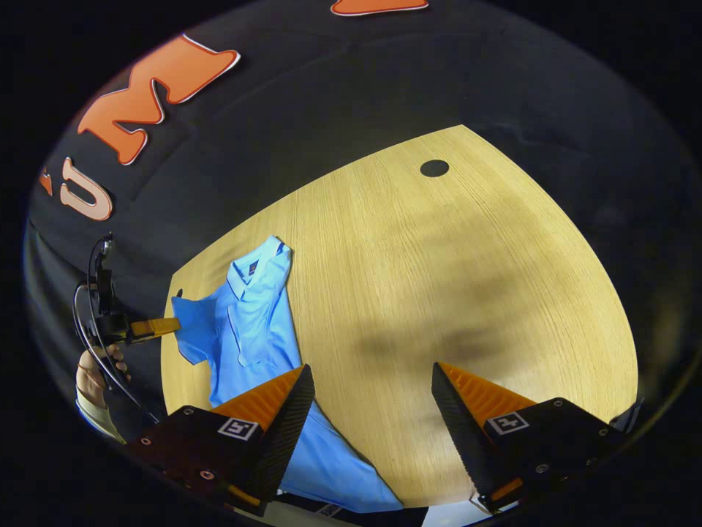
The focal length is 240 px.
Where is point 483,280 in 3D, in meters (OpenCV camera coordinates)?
(0.156, 0.022, 0.246)

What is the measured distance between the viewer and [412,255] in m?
0.310

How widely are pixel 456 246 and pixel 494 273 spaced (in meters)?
0.066

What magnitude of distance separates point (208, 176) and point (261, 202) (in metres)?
0.175

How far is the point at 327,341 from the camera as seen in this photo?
30.6cm

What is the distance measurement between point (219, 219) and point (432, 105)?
23.89 inches

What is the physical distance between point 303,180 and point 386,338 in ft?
1.475

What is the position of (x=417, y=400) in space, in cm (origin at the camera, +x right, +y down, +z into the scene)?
(7.1, 17.2, 21.1)

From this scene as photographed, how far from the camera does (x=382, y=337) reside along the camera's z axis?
27.2 cm

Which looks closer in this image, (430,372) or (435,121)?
(430,372)

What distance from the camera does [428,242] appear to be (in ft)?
1.014

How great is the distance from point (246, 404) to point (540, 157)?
66.1 cm

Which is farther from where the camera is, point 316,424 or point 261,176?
point 261,176

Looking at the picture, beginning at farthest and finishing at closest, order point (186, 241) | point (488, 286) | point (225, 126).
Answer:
point (186, 241), point (225, 126), point (488, 286)

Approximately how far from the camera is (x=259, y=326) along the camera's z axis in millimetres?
372

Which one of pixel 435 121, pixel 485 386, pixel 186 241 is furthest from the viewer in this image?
pixel 186 241

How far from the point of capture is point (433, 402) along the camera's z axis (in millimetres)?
202

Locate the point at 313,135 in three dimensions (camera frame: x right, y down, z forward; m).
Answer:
(-0.076, -0.279, 0.386)

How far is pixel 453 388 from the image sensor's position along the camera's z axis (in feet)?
0.322

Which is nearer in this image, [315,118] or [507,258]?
[507,258]

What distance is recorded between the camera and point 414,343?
9.80 inches

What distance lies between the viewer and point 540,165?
0.367 m

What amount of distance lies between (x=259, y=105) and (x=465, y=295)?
453mm
